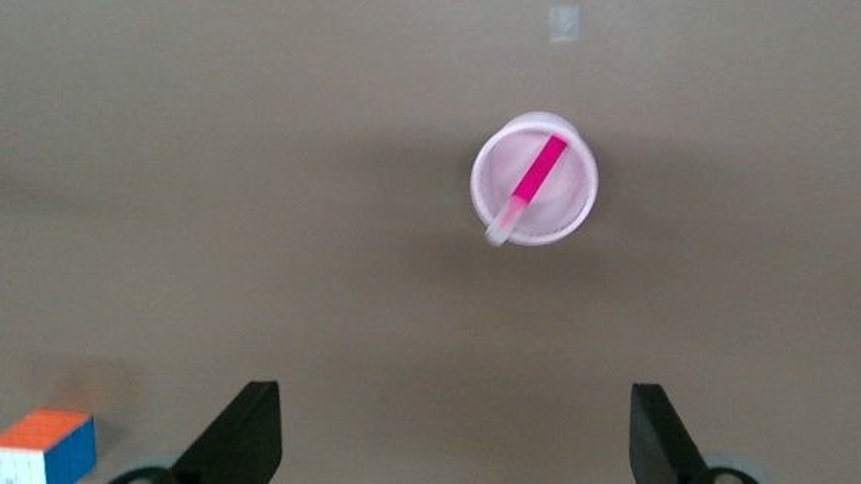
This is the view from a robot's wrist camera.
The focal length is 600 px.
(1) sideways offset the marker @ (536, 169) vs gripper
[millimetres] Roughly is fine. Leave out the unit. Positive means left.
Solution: -42
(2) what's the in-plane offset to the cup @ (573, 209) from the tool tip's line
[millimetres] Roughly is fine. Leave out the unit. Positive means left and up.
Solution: (-70, 6)
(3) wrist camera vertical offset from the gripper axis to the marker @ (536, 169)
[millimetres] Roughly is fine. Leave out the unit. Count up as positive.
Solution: 36
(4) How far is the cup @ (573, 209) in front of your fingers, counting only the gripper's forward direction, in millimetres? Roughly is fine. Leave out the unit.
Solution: 300
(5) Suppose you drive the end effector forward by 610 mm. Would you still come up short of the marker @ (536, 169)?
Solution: No.
